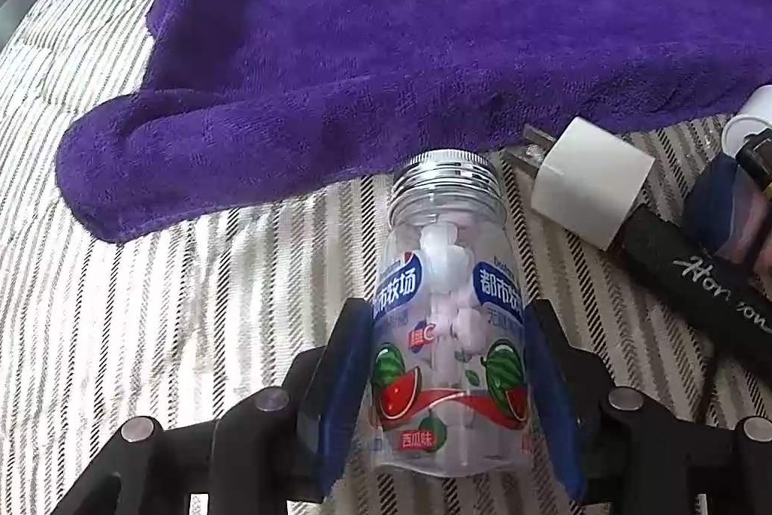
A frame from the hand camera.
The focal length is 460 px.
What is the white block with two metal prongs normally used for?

It plugs into a wall socket to power or charge a device.

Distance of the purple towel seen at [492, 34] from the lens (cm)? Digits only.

18.9

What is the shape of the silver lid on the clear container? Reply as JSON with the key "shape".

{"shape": "round"}

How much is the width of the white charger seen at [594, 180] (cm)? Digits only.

2.9

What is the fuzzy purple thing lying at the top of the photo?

A towel

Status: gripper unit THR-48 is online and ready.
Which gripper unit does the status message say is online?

THR-48

